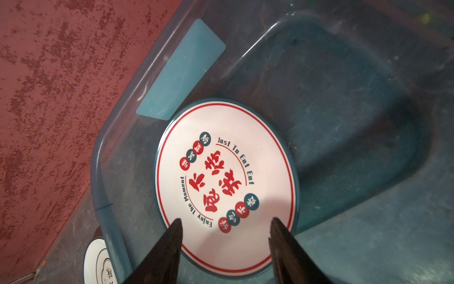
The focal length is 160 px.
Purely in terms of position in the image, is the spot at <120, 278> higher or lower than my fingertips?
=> lower
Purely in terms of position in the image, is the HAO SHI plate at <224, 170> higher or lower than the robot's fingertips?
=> higher
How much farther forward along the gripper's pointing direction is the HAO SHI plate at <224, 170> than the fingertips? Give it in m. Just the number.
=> 0.102
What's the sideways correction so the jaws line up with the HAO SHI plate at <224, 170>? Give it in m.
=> right: 0.003
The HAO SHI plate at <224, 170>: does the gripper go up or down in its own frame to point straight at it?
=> down
